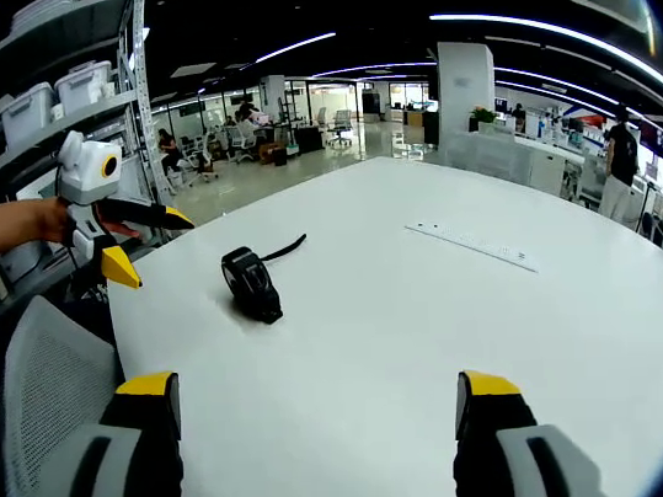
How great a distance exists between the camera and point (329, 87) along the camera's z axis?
528.8cm

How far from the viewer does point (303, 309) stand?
35.4 centimetres

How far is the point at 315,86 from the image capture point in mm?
5266

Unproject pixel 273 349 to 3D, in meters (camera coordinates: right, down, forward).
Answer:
(-0.070, 0.124, 0.296)

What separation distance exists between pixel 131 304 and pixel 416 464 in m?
0.51

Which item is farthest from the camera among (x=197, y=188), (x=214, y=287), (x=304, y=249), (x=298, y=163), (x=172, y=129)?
(x=172, y=129)

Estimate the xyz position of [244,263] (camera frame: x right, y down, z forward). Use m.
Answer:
(-0.112, 0.020, 0.322)

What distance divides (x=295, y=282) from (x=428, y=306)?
0.675 ft

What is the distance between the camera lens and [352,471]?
16.6cm

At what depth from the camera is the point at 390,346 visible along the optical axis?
0.29m

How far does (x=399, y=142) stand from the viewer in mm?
4997

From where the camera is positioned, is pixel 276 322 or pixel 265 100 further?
pixel 265 100

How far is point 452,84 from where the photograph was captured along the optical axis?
3996 millimetres

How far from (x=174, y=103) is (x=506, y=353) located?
22.304 feet

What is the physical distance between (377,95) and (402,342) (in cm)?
603.2

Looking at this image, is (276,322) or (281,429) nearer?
(281,429)

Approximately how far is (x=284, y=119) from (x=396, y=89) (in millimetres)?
2687

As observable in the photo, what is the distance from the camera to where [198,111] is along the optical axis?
4.94 meters

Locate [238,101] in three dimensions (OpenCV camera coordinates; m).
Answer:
(-2.185, -3.525, 5.208)

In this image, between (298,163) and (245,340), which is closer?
(245,340)

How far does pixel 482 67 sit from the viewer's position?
3.43 m

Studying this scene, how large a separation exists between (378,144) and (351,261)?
4.97m

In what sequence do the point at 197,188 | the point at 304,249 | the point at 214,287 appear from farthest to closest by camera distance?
the point at 197,188 > the point at 304,249 > the point at 214,287
